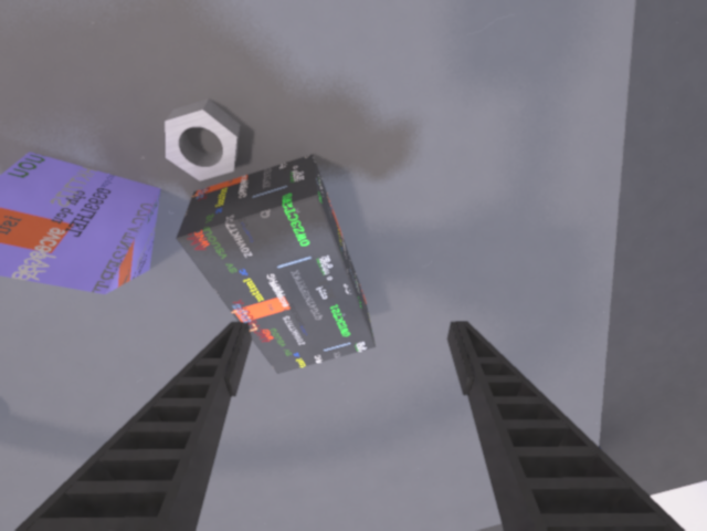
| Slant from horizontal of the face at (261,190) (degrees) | 90 |
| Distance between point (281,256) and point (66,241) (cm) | 7.3 |
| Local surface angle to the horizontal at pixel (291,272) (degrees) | 0 |
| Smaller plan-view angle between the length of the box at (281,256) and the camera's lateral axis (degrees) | 75 |
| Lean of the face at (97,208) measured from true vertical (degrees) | 0 |
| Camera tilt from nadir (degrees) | 41 |
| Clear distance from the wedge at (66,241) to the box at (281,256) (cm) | 1.4 |
